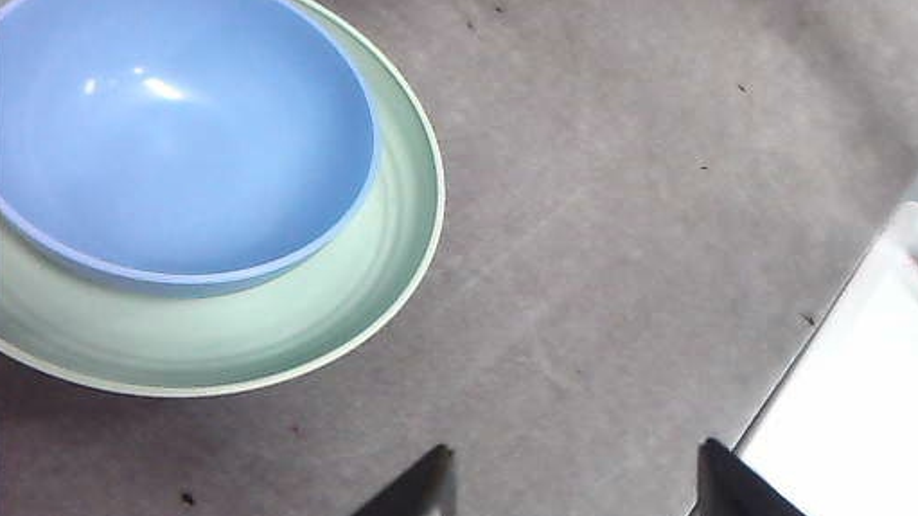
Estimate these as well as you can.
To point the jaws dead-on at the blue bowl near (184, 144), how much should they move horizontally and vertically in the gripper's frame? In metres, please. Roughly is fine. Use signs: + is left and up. [0.17, 0.00]
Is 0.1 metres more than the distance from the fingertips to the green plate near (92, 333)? no
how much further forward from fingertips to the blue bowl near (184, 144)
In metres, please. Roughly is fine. 0.23
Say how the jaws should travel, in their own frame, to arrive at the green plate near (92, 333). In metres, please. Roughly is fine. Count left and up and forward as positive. [0.17, -0.05, 0.15]
